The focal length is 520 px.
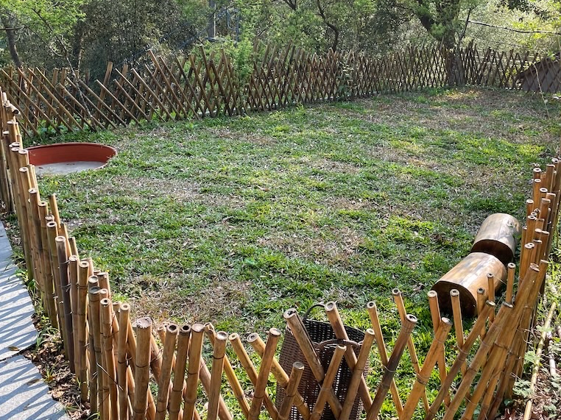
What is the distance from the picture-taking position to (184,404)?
1.37 meters

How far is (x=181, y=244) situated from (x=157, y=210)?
0.70 meters

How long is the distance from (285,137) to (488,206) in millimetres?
3016

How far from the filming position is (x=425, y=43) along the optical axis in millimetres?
14613

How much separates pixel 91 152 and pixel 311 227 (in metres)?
2.98

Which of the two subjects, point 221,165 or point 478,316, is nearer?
point 478,316

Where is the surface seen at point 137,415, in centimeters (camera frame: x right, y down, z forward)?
(-40, 58, 152)

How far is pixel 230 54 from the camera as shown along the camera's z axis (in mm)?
7786

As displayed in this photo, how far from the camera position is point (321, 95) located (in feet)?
29.3

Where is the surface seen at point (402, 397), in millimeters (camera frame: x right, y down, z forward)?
(525, 805, 2258)

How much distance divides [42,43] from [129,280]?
963 cm

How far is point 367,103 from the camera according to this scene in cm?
911

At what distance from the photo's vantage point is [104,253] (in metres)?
3.48

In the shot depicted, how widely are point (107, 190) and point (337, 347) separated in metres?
3.66

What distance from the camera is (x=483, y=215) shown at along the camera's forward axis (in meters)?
4.13

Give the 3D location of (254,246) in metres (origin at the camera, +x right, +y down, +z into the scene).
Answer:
(-0.17, 0.25, 3.58)

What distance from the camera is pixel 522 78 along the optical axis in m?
11.0

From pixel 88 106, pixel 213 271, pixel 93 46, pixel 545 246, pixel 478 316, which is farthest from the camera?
pixel 93 46

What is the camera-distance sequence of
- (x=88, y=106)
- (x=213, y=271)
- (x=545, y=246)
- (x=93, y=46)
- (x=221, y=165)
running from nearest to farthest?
1. (x=545, y=246)
2. (x=213, y=271)
3. (x=221, y=165)
4. (x=88, y=106)
5. (x=93, y=46)

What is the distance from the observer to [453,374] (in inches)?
64.6

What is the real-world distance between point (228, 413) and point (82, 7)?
10818 mm

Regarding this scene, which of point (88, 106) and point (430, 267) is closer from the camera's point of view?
point (430, 267)

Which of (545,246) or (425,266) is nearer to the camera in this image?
(545,246)
